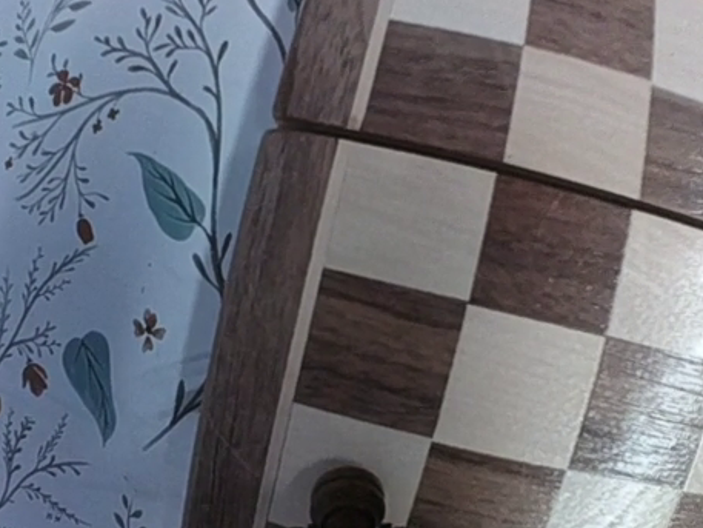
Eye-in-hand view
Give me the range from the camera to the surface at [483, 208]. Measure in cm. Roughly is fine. About 10cm.
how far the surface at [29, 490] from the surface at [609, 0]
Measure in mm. About 227mm.
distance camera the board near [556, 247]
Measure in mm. About 102mm.
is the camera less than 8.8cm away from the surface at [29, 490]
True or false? False.
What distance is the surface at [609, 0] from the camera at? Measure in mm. About 103mm.
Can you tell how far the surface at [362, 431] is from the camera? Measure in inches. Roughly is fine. About 4in.
